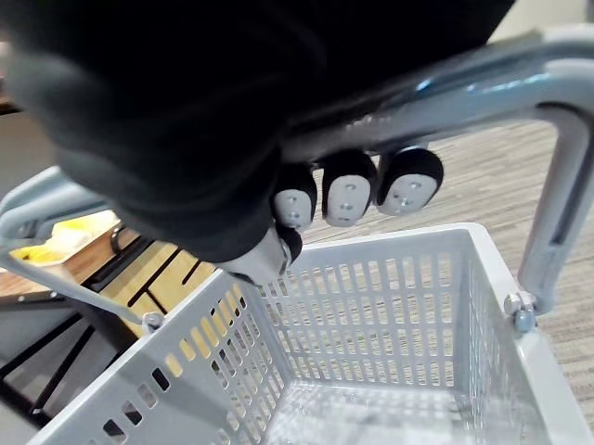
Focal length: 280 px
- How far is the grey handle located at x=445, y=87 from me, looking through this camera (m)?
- Approximately 0.052m.
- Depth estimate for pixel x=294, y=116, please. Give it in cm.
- Approximately 6.4cm.
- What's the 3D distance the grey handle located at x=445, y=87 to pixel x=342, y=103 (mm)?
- Approximately 20mm.
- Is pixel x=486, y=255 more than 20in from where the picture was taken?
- No.
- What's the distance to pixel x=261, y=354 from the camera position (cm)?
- Approximately 34.2cm.
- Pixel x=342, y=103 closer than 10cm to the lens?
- Yes.
